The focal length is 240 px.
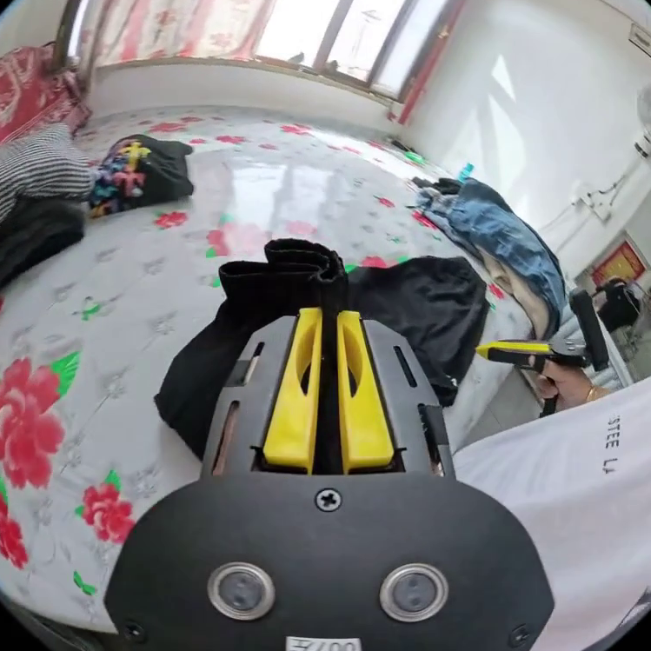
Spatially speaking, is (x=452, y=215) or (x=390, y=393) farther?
(x=452, y=215)

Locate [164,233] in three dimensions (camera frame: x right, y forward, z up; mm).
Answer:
(-378, 474, 208)

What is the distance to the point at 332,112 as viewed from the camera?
1636 mm

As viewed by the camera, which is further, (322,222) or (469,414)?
(322,222)

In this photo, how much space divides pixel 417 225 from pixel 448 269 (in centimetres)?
33.6

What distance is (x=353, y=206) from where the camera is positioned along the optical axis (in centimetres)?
80.3

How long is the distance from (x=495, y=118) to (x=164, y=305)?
8.612ft

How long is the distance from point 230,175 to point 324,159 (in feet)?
1.874

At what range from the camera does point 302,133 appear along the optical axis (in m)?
1.304

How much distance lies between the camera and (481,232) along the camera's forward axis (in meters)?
0.824

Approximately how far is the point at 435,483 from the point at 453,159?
8.790ft

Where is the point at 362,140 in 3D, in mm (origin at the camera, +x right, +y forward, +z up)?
(312, 1711, 1582)

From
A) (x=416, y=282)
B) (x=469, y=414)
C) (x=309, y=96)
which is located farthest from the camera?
(x=309, y=96)

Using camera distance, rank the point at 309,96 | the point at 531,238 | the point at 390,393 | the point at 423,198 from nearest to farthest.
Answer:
the point at 390,393 < the point at 531,238 < the point at 423,198 < the point at 309,96

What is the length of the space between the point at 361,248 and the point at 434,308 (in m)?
0.259

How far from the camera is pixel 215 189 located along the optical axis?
63.8 centimetres

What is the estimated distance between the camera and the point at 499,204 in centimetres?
82.8

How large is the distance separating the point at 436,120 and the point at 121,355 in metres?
2.851

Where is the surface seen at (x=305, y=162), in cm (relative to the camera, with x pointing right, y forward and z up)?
(-9.7, 96.1, 74.1)

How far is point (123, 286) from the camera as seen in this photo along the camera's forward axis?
0.366 meters

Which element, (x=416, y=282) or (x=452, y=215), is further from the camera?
(x=452, y=215)

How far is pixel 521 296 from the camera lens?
0.785 meters

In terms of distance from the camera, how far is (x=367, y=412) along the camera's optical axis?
75mm
